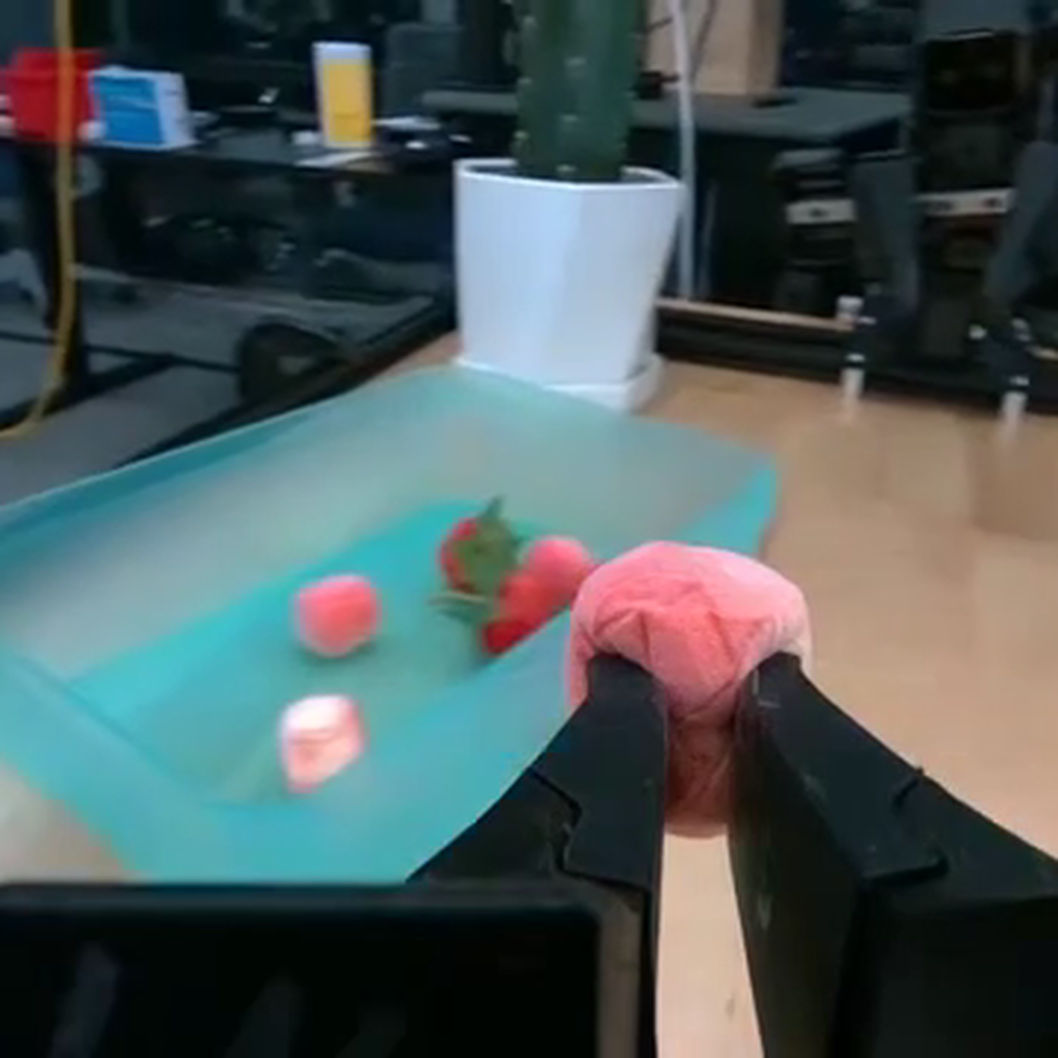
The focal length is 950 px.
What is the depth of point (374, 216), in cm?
358.1
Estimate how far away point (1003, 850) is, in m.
0.06
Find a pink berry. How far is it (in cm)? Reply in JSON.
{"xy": [336, 603], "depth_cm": 35.9}
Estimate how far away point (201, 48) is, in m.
3.37
